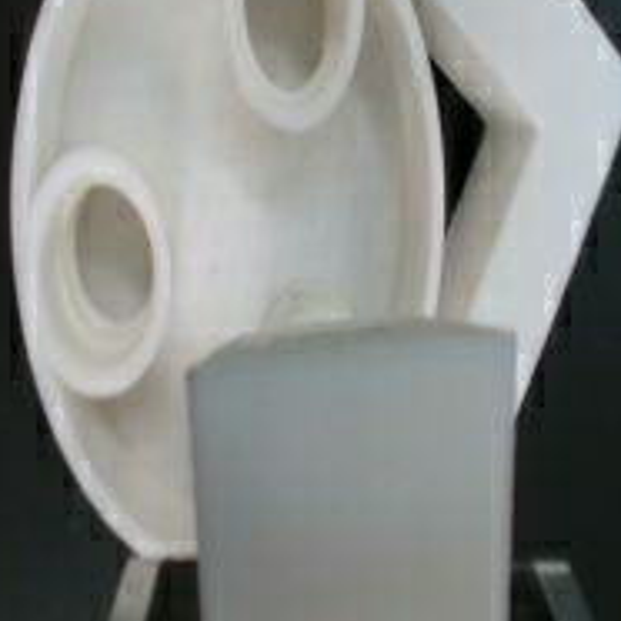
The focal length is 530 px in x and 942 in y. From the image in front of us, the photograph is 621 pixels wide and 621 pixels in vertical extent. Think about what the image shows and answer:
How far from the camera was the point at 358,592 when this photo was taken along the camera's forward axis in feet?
0.221

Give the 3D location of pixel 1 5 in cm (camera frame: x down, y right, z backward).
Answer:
(-4.5, -8.1, -14.0)

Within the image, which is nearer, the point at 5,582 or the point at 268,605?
the point at 268,605

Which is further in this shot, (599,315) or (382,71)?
(599,315)

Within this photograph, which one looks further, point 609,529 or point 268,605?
point 609,529

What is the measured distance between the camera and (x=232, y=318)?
0.148 meters

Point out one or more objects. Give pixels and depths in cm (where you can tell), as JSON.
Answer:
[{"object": "seat disc", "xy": [181, 355]}, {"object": "leg block", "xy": [348, 505], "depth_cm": 6.7}]

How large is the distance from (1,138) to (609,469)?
0.641 feet

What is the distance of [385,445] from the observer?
6.6cm

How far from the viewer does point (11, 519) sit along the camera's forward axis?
157mm

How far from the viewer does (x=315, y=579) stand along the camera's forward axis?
0.220ft

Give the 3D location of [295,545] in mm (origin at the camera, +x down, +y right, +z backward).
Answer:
(17, -2, -67)

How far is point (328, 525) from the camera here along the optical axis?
67mm

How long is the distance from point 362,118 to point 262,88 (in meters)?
0.029

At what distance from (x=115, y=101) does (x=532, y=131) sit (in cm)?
10.5

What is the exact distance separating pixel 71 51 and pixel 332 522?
9.6cm

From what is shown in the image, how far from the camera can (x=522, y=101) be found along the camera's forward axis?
129 mm

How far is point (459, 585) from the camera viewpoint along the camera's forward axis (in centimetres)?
6.8
